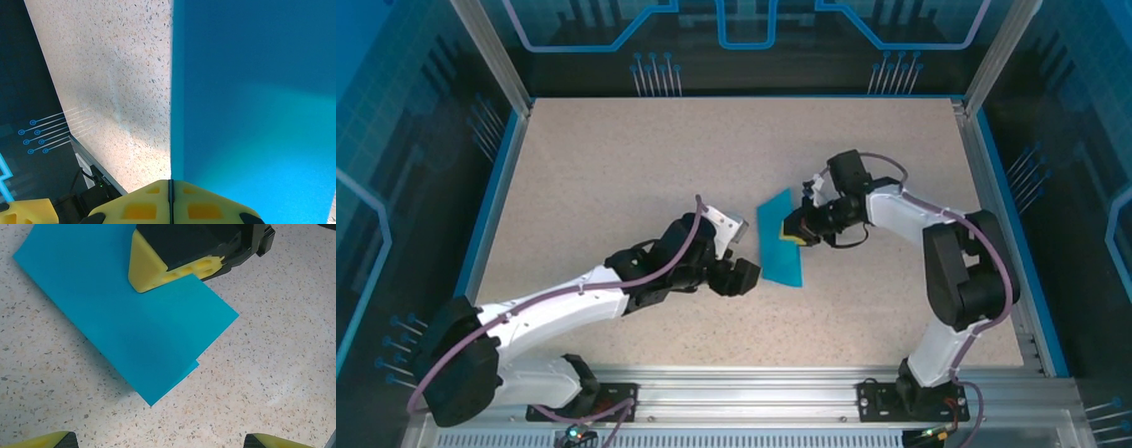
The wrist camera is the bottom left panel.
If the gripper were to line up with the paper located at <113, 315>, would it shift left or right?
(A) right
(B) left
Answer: (B)
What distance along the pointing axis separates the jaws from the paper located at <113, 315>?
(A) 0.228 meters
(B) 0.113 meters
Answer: (B)
